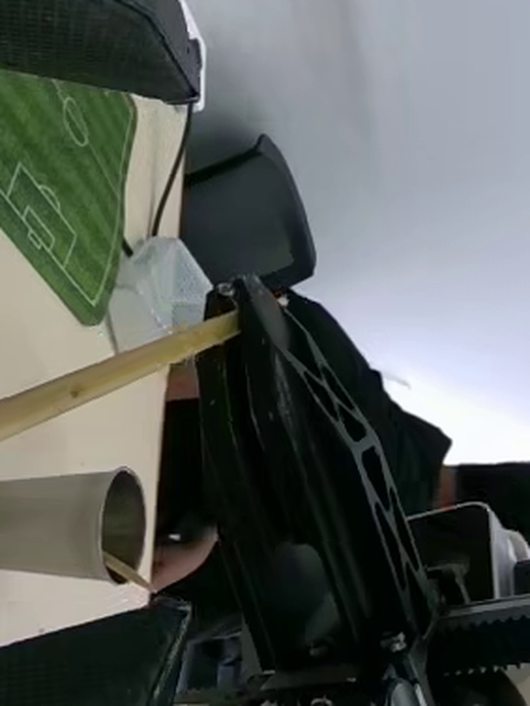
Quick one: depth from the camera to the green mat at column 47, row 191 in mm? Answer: approx. 490 mm
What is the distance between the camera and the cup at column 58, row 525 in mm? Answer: approx. 379 mm
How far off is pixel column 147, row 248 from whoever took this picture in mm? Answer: approx. 660 mm
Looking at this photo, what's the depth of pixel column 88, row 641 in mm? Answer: approx. 94 mm
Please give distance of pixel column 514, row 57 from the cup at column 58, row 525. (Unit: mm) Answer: approx. 767 mm
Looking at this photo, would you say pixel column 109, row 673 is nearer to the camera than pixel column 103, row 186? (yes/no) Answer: yes
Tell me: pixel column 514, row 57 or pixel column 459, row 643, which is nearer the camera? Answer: pixel column 459, row 643
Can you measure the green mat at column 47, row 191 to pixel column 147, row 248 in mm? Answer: approx. 175 mm
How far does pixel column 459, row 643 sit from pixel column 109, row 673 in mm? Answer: approx. 83 mm
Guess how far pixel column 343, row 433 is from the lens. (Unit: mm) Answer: approx. 132 mm
